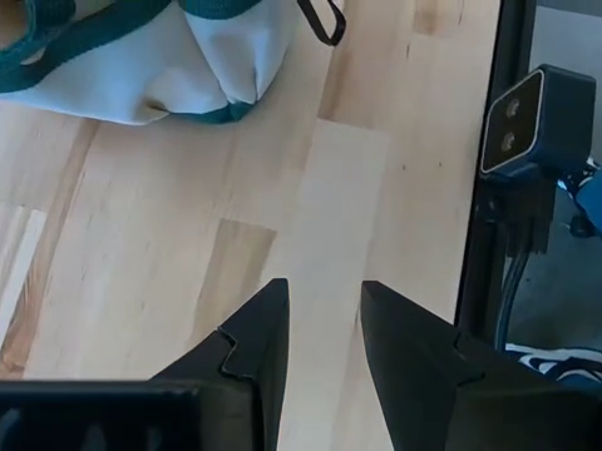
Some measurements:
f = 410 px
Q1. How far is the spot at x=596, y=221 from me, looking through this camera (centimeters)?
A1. 86.6 cm

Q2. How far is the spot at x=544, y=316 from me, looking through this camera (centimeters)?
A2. 109.5 cm

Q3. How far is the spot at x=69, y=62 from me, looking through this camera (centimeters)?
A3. 17.1 cm

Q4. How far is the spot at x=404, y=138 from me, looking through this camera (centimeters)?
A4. 23.7 cm

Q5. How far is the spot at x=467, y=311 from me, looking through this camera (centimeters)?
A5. 21.9 cm

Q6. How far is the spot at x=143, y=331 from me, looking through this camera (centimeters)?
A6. 20.9 cm

